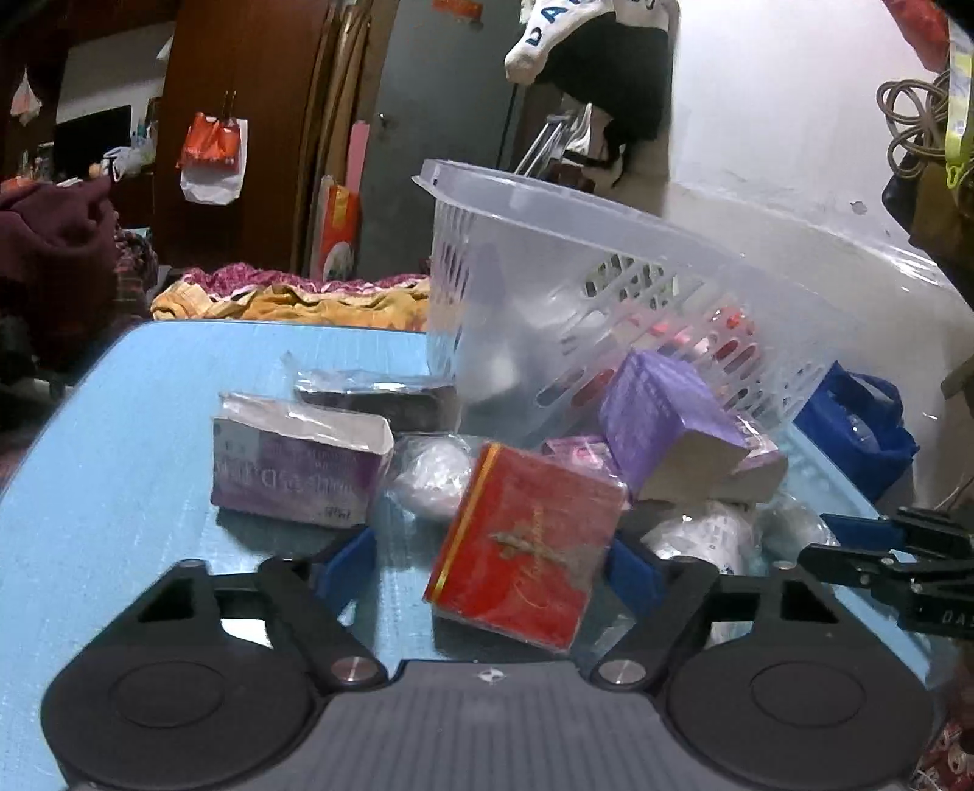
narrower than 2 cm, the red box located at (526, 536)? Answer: no
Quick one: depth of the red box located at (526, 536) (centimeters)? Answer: roughly 13.7 cm
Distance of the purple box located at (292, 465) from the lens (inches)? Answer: roughly 5.8 in
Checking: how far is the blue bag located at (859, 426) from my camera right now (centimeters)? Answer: roughly 55.4 cm
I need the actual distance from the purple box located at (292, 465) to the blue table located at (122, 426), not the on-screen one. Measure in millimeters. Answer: roughly 121 mm
